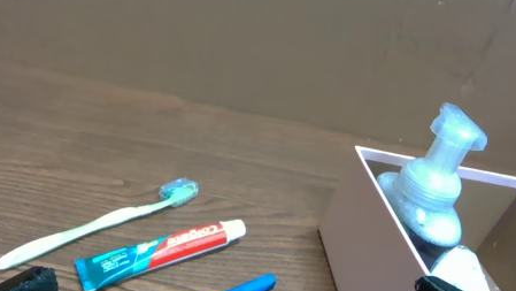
### To list the bottle located at (x=422, y=190) after the blue handle when naming things across the image from one edge to the other, which edge, right or left, do you begin at?
left

### If you pan a magnifier upward starting at the photo's bottom edge, which of the blue handle or the bottle located at (x=422, y=190) does it pass over first?
the blue handle

### Which side edge of the image does the bottle located at (x=422, y=190) manage to be nearer to than the blue handle, left or right?
right

